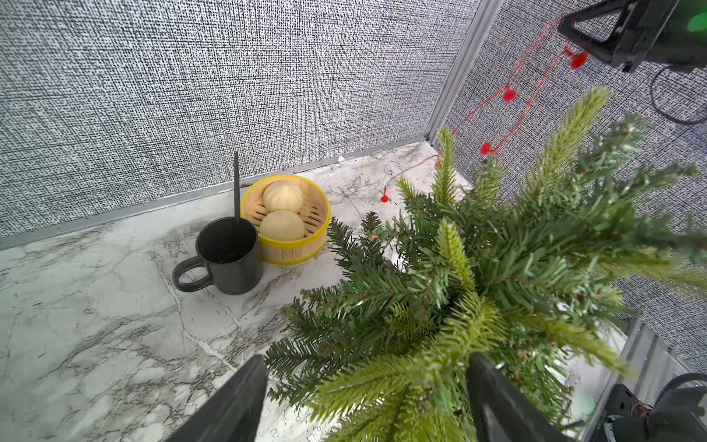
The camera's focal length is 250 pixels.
On a round trip from its current spot to the black mug and back, does the gripper's return leg head left in the camera view?
a. no
b. yes
Answer: a. no
To push the black mug off the farther of the photo's left and right edges, which side of it do I poke, right or left?
a. right
b. left
Answer: b. left
